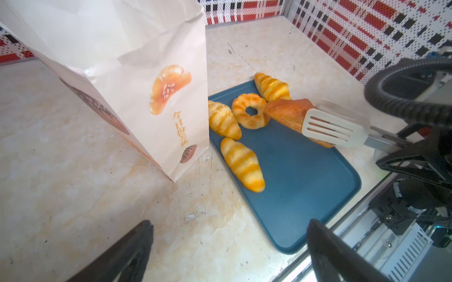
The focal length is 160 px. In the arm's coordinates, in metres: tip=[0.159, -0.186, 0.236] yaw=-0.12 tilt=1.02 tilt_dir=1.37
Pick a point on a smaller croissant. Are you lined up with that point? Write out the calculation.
Smaller croissant: pixel (273, 89)
Where the gripper would land, going straight down: (213, 239)
Error right in the image ≈ 0.147 m
Error up in the image ≈ 0.321 m
Image right, in the arm's axes = (cos(yaw), sin(yaw)) = (cos(-0.12), sin(-0.12)) = (0.993, -0.120)
Image up, in the arm's axes = (-sin(yaw), cos(yaw)) = (0.120, 0.993)
Move = error right × image right + error up × image up = 0.147 × (0.993, -0.120) + 0.321 × (0.120, 0.993) = (0.184, 0.301) m
Goal = tip + move = (0.159, -0.186) + (0.184, 0.301) = (0.343, 0.115) m
Distance to move = √(0.184² + 0.301²) = 0.353 m
Lined up (within 0.02 m)? 0.353 ≥ 0.02, so no
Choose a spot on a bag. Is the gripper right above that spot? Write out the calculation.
Bag: pixel (139, 34)
Where the gripper would land, going straight down: (213, 239)
Error right in the image ≈ -0.145 m
Error up in the image ≈ 0.281 m
Image right, in the arm's axes = (cos(yaw), sin(yaw)) = (cos(-0.12), sin(-0.12)) = (0.993, -0.120)
Image up, in the arm's axes = (-sin(yaw), cos(yaw)) = (0.120, 0.993)
Move = error right × image right + error up × image up = -0.145 × (0.993, -0.120) + 0.281 × (0.120, 0.993) = (-0.110, 0.296) m
Goal = tip + move = (0.159, -0.186) + (-0.110, 0.296) = (0.049, 0.110) m
Distance to move = √((-0.110)² + 0.296²) = 0.316 m
Lined up (within 0.02 m)? 0.316 ≥ 0.02, so no
